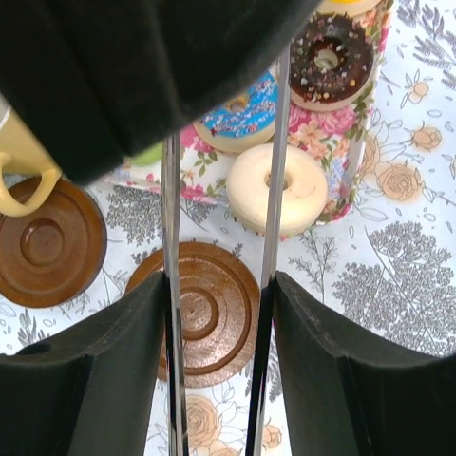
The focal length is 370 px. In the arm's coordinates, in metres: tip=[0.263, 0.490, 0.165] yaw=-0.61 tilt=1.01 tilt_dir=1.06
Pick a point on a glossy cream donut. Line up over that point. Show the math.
Glossy cream donut: pixel (305, 185)
Where the gripper would land: (249, 281)
Gap right in the picture ≈ 0.041 m
Gap up in the picture ≈ 0.062 m
Picture right, in the arm's axes = (cos(yaw), sin(yaw)) = (cos(-0.61), sin(-0.61)) = (0.820, -0.573)
Picture up, in the arm's axes = (-sin(yaw), cos(yaw)) = (0.573, 0.820)
Move = gap right * picture right + gap up * picture up = 0.041 * (0.820, -0.573) + 0.062 * (0.573, 0.820) = (0.069, 0.027) m
Goal = tip + move = (0.263, 0.490) + (0.069, 0.027) = (0.332, 0.517) m
Length of the move = sqrt(0.069^2 + 0.027^2) = 0.074 m
Lined up to begin with (within 0.02 m)? 0.074 >= 0.02, so no
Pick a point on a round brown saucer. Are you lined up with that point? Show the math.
Round brown saucer: pixel (42, 256)
Where the gripper would land: (249, 281)
Gap right in the picture ≈ -0.173 m
Gap up in the picture ≈ 0.018 m
Picture right, in the arm's axes = (cos(yaw), sin(yaw)) = (cos(-0.61), sin(-0.61)) = (0.820, -0.573)
Picture up, in the arm's axes = (-sin(yaw), cos(yaw)) = (0.573, 0.820)
Move = gap right * picture right + gap up * picture up = -0.173 * (0.820, -0.573) + 0.018 * (0.573, 0.820) = (-0.132, 0.114) m
Goal = tip + move = (0.263, 0.490) + (-0.132, 0.114) = (0.131, 0.604) m
Length of the move = sqrt((-0.132)^2 + 0.114^2) = 0.174 m
Lined up (within 0.02 m)? 0.174 >= 0.02, so no
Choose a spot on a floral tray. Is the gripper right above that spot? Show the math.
Floral tray: pixel (332, 135)
Where the gripper would land: (249, 281)
Gap right in the picture ≈ 0.064 m
Gap up in the picture ≈ 0.111 m
Picture right, in the arm's axes = (cos(yaw), sin(yaw)) = (cos(-0.61), sin(-0.61)) = (0.820, -0.573)
Picture up, in the arm's axes = (-sin(yaw), cos(yaw)) = (0.573, 0.820)
Move = gap right * picture right + gap up * picture up = 0.064 * (0.820, -0.573) + 0.111 * (0.573, 0.820) = (0.116, 0.054) m
Goal = tip + move = (0.263, 0.490) + (0.116, 0.054) = (0.379, 0.544) m
Length of the move = sqrt(0.116^2 + 0.054^2) = 0.128 m
Lined up (within 0.02 m)? 0.128 >= 0.02, so no
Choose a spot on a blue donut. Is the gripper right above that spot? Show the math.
Blue donut: pixel (248, 113)
Where the gripper would land: (249, 281)
Gap right in the picture ≈ 0.002 m
Gap up in the picture ≈ 0.117 m
Picture right, in the arm's axes = (cos(yaw), sin(yaw)) = (cos(-0.61), sin(-0.61)) = (0.820, -0.573)
Picture up, in the arm's axes = (-sin(yaw), cos(yaw)) = (0.573, 0.820)
Move = gap right * picture right + gap up * picture up = 0.002 * (0.820, -0.573) + 0.117 * (0.573, 0.820) = (0.069, 0.095) m
Goal = tip + move = (0.263, 0.490) + (0.069, 0.095) = (0.332, 0.585) m
Length of the move = sqrt(0.069^2 + 0.095^2) = 0.117 m
Lined up (within 0.02 m)? 0.117 >= 0.02, so no
